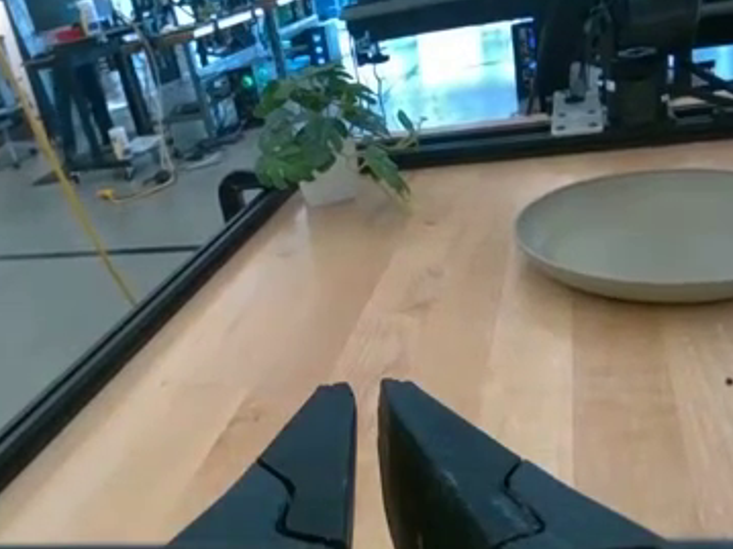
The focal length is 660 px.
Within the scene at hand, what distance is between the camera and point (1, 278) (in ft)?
9.66

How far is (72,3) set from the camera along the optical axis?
3.69 m

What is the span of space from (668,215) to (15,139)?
556.3cm

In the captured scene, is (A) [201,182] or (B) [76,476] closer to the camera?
(B) [76,476]

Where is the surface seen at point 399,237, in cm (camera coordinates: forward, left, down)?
(58.5, -2.7, -3.2)

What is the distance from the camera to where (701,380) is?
35.2 cm

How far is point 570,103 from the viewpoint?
764 mm

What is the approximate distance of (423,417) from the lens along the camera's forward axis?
90 millimetres

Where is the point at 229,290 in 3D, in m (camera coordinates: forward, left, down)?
(0.543, 0.115, 0.014)

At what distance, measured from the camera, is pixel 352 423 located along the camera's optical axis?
88 millimetres

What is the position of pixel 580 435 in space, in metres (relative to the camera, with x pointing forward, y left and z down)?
(0.328, -0.102, 0.078)

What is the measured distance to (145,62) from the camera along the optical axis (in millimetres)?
4006

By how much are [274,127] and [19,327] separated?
86.96 inches

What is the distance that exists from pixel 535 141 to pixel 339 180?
21.6 centimetres

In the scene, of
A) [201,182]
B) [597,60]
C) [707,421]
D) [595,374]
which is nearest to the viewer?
[707,421]

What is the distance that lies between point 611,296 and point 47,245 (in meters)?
3.32

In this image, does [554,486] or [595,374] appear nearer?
[554,486]

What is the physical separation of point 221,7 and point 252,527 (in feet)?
14.56

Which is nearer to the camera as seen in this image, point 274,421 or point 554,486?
point 554,486

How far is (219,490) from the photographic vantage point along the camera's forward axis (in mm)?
328

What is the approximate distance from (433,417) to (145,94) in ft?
14.39

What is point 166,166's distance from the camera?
160.16 inches

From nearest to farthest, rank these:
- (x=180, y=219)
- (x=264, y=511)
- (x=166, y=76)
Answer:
(x=264, y=511)
(x=180, y=219)
(x=166, y=76)
